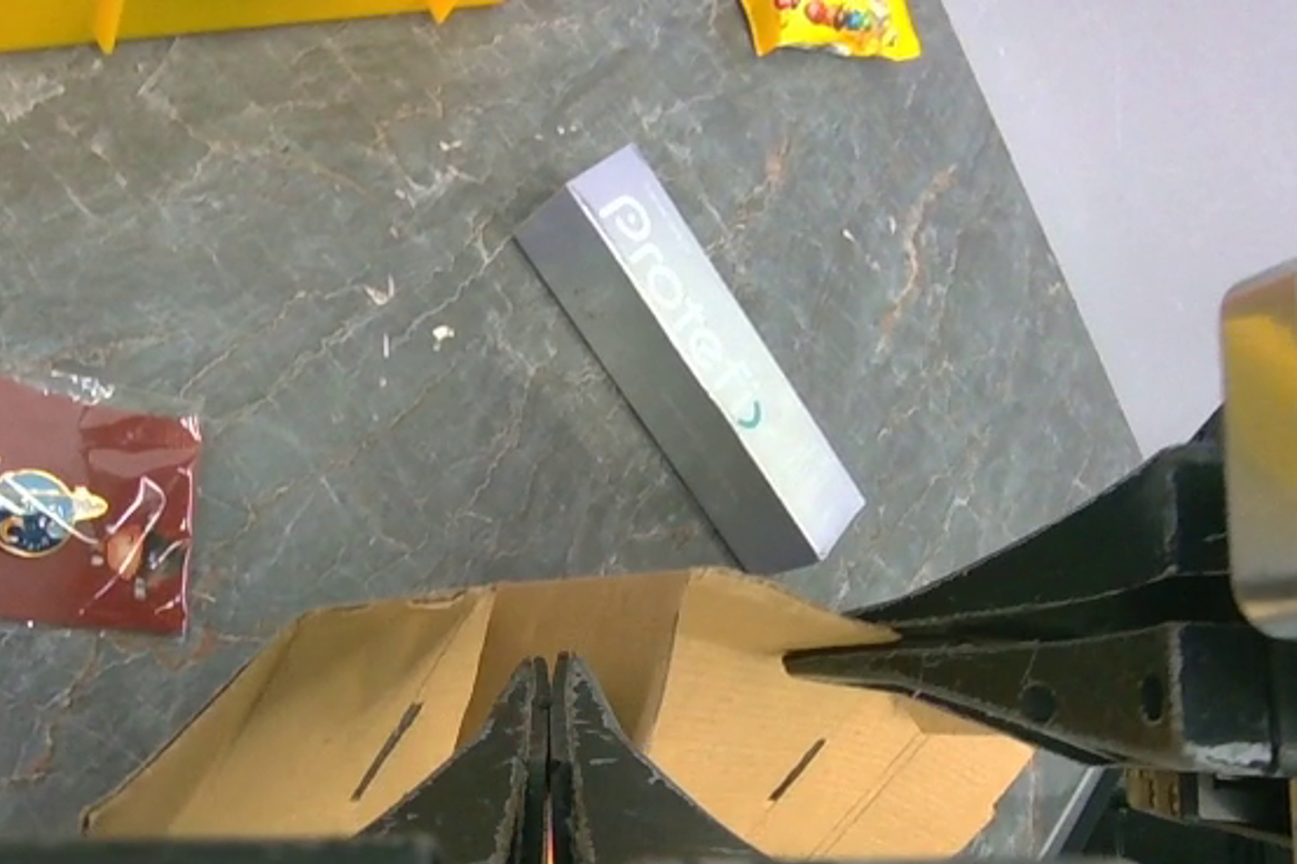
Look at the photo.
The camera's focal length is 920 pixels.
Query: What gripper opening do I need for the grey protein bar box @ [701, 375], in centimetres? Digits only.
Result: 5.6
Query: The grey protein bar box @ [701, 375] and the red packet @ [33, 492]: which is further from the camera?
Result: grey protein bar box
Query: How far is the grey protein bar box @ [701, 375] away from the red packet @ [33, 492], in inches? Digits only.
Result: 8.5
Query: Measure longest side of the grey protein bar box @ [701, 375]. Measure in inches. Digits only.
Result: 6.5
